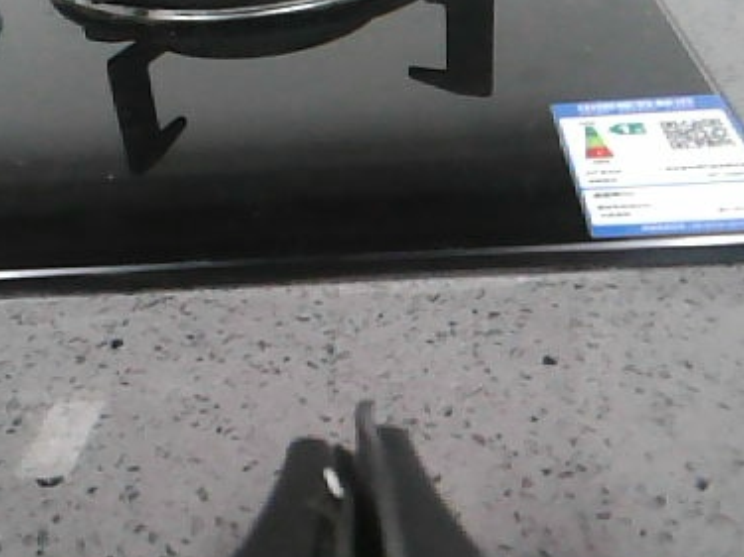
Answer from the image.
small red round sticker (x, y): Not in view
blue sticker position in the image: column 671, row 163
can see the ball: No
